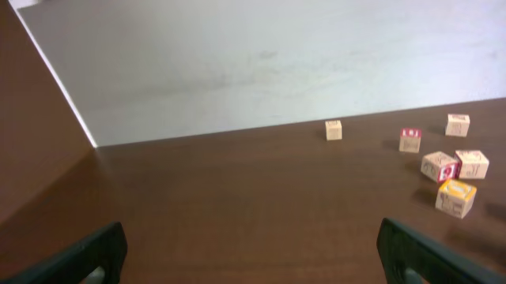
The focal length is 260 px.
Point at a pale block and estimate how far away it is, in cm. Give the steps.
Location: (457, 192)
Opposite edges: (450, 214), (460, 182)
Apparent span = √((460 - 450)² + (214 - 182)²) = 34 px
True span ≈ 4.1 cm
Depth = focal length × true span / apparent span = 260 × 4.1 / 34 = 31.4 cm
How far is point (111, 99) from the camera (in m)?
0.66
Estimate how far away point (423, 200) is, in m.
0.34
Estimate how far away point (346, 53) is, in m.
0.55
